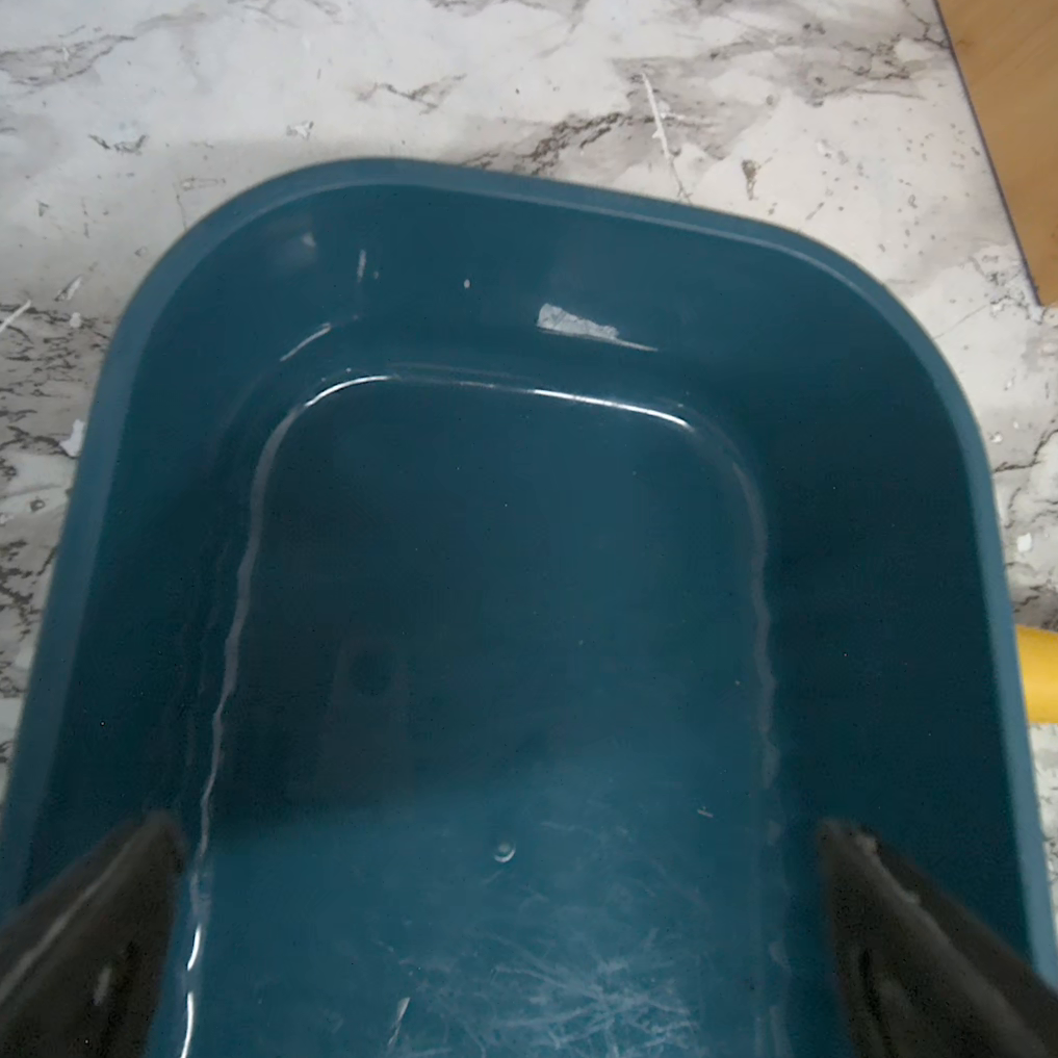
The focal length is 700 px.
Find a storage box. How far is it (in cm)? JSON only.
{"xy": [459, 258], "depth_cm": 14.7}
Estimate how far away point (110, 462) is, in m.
0.11
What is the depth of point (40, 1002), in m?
0.07
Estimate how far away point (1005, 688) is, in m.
0.13
